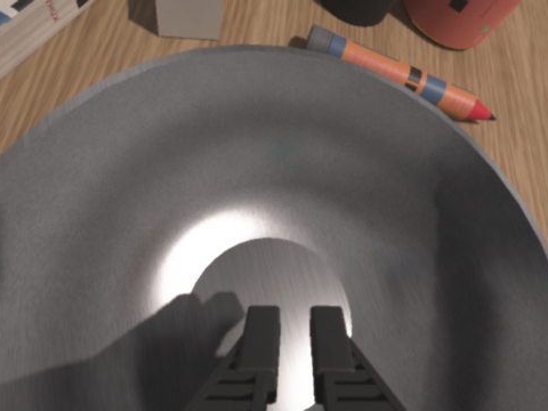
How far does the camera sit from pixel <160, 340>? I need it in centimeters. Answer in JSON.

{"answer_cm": 13.9}

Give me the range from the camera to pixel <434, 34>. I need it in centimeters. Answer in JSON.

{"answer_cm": 24.0}

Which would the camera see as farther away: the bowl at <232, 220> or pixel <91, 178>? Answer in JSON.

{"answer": "bowl at <232, 220>"}

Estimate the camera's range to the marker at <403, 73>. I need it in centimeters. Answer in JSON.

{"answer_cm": 20.5}

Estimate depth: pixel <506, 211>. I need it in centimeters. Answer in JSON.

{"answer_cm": 13.2}

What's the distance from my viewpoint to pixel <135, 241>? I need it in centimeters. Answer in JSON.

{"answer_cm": 13.9}

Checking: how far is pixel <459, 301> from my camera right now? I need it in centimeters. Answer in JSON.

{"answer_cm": 14.8}

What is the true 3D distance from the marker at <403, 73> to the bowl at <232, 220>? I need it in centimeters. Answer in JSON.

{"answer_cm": 13.6}

